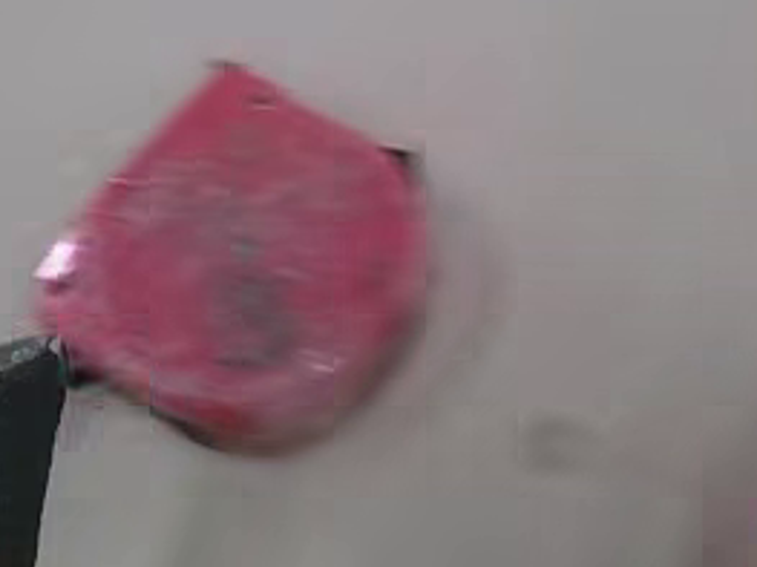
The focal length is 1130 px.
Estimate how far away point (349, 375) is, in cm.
17.9
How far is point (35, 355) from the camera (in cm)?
9.5
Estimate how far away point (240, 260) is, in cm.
18.5
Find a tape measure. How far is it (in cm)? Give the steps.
Location: (243, 257)
Edges: (157, 412), (333, 118)
Size in the image = √((333 − 157)² + (412 − 118)²) = 343 px
True size ≈ 5.8 cm
Distance = focal length × true size ÷ size in the image = 1130 × 5.8 ÷ 343 = 19.1 cm
